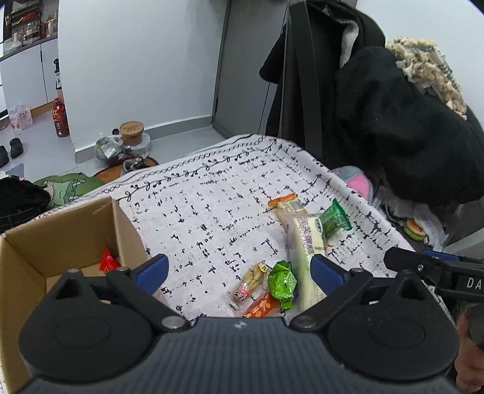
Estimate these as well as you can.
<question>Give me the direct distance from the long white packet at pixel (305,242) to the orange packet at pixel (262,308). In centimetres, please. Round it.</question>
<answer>9 centimetres</answer>
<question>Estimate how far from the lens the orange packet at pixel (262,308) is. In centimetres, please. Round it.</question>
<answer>22 centimetres</answer>
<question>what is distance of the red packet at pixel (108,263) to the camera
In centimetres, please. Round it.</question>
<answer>21 centimetres</answer>
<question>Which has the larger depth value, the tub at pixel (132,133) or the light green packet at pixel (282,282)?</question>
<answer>the tub</answer>
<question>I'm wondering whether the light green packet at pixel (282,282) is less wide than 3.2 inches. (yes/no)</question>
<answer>yes</answer>
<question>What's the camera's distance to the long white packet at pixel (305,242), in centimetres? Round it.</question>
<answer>25 centimetres</answer>
